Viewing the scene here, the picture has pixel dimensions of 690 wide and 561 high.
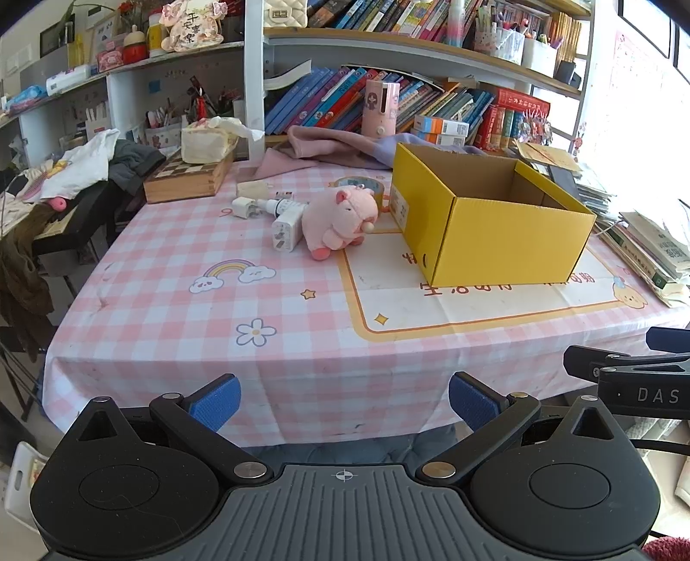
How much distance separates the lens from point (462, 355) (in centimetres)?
31.8

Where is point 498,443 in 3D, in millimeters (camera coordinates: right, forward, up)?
(37, 67, -35)

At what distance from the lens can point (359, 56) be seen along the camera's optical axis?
76.5 centimetres

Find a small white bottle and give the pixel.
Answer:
(278, 205)

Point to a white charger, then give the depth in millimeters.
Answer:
(285,228), 398 millimeters

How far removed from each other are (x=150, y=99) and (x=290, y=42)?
1.711 feet

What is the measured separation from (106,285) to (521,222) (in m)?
0.538

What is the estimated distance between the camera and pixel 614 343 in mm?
375

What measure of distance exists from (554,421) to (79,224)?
2.392ft

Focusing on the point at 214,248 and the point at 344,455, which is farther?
the point at 344,455

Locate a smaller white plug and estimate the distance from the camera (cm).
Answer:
(241, 208), 47.5 cm

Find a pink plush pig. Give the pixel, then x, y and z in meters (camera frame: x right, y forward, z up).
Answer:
(338, 222), at (-0.009, 0.367, 0.088)

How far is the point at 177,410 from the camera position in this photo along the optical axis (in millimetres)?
82

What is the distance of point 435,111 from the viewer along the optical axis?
0.764 m

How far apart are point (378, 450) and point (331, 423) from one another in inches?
23.75

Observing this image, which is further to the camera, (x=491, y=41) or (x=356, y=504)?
(x=491, y=41)

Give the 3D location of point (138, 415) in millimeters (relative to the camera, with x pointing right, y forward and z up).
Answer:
(-64, 80, -36)

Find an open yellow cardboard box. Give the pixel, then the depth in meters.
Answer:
(496,233), 0.337 meters

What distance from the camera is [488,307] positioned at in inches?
14.31

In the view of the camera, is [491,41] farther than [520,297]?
Yes

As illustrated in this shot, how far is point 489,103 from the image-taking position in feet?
2.452

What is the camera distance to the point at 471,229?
33.1cm

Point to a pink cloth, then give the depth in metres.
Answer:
[323, 149], 0.655 metres
